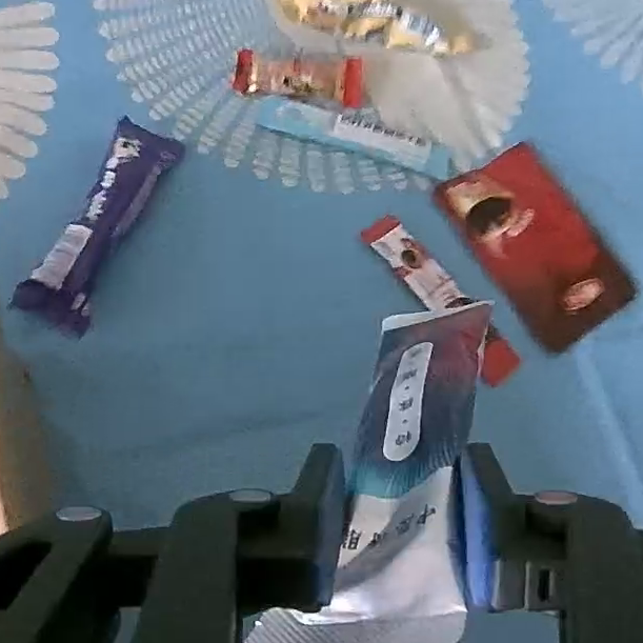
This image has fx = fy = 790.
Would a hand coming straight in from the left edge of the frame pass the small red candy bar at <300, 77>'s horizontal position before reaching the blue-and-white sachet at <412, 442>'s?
yes
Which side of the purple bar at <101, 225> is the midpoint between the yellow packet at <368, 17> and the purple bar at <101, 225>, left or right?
right
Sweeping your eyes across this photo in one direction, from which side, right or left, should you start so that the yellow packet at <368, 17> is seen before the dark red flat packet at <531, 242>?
left
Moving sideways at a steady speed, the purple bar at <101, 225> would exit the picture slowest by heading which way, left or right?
right
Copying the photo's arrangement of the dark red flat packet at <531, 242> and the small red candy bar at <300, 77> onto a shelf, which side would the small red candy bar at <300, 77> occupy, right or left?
left
